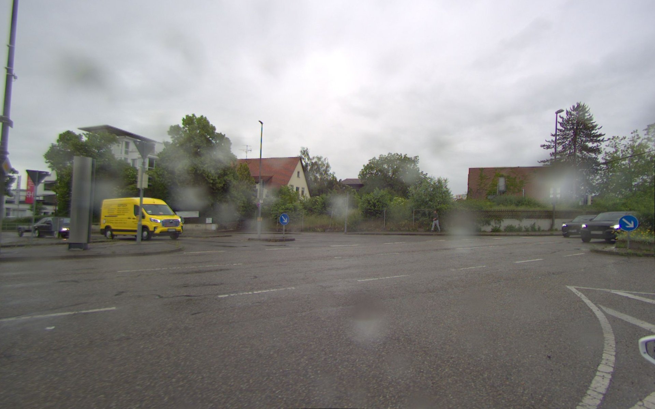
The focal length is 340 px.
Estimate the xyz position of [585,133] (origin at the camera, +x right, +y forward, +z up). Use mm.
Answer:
(39852, 52364, 11030)

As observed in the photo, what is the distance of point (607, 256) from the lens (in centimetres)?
1074

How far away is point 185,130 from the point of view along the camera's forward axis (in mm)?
32360

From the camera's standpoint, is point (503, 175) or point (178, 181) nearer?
point (178, 181)

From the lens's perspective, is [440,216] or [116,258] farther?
[440,216]

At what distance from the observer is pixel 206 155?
106 ft

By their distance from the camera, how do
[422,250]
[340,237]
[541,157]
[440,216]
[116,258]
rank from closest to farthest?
[116,258], [422,250], [340,237], [440,216], [541,157]

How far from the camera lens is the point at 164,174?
34936 millimetres

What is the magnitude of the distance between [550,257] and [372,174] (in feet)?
209

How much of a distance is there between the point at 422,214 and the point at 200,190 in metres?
21.8

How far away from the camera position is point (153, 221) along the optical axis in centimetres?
1856

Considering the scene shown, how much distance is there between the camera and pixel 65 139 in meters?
38.6

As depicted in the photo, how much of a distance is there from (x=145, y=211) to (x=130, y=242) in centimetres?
772

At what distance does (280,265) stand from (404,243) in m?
7.01

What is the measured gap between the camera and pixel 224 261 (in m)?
8.74

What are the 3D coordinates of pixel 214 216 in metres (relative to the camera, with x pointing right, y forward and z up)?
(-11.73, 34.03, -0.90)

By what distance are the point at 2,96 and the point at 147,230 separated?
9928 millimetres

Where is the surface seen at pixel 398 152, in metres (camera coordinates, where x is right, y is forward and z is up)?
(15.02, 73.88, 11.59)

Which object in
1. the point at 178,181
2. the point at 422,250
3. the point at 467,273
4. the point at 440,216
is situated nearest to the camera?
the point at 467,273

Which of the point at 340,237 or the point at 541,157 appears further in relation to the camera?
the point at 541,157

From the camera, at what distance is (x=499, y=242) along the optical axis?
604 inches

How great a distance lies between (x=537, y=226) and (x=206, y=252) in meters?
28.3

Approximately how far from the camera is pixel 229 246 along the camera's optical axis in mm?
12274
